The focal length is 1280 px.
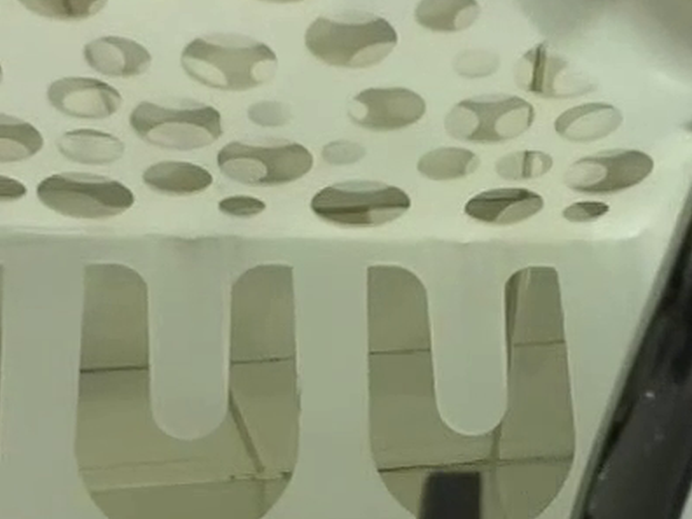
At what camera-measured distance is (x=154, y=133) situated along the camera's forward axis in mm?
352

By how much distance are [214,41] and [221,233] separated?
8.6 centimetres

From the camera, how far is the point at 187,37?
31.7 centimetres

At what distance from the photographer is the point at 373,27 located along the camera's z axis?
320 mm

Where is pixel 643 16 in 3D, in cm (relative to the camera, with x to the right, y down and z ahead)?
(3.7, -3.0, 15.9)

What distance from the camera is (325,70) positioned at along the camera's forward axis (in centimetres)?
32.8

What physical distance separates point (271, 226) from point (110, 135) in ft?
0.19

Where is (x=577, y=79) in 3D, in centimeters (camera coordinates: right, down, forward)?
(6.2, -4.7, 34.0)

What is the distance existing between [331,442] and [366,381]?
0.02m

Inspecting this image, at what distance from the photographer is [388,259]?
1.295 ft

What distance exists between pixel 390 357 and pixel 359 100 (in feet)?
0.32

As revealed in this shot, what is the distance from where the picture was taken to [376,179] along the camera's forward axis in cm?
37.5

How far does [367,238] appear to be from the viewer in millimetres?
395

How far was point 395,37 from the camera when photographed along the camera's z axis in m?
0.32

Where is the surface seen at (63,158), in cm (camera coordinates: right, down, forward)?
(-7.4, -2.6, 35.8)

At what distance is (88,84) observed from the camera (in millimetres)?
333

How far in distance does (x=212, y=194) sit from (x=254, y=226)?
0.79 inches
